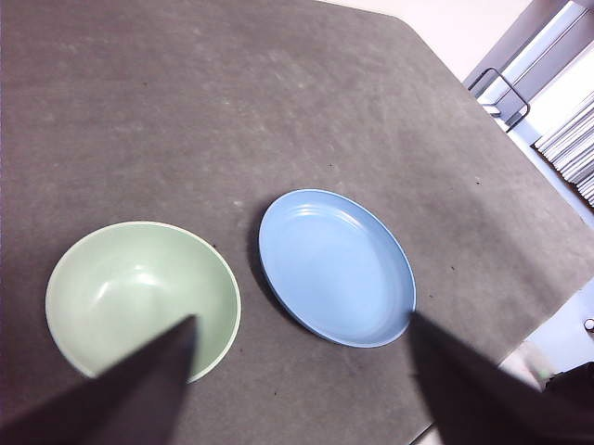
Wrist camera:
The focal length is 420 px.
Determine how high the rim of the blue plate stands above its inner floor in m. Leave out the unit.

0.020

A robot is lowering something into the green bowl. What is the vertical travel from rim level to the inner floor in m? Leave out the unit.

0.046

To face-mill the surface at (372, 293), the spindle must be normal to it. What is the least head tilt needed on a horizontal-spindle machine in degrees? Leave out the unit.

86

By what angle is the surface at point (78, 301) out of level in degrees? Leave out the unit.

53

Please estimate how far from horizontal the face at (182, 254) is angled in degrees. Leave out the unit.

57

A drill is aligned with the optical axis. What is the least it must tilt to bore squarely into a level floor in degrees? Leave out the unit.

46

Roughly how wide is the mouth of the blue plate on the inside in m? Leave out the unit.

0.189

